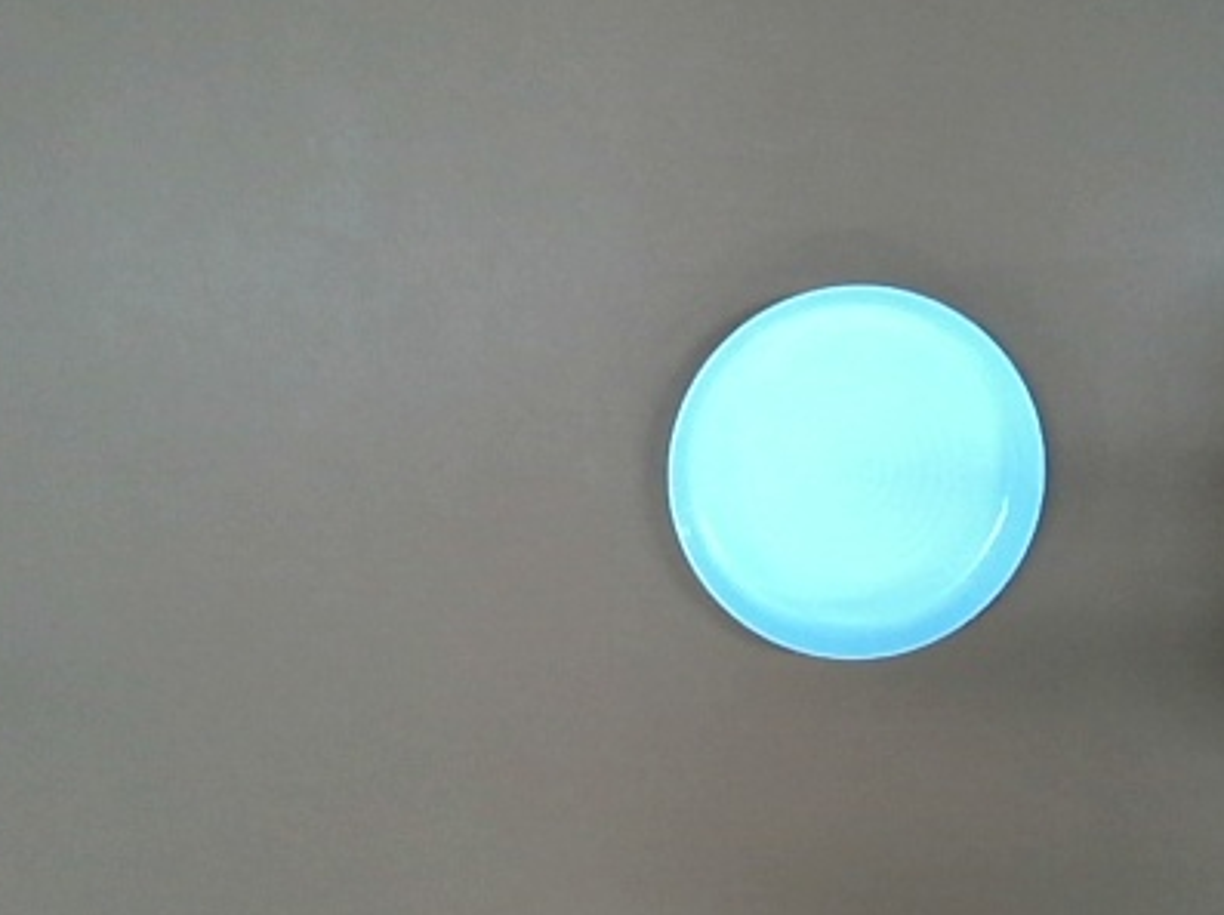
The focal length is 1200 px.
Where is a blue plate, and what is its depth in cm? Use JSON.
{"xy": [855, 463], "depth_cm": 60.6}
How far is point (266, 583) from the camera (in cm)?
62.4
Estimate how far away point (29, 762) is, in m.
0.641
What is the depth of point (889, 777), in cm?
63.4
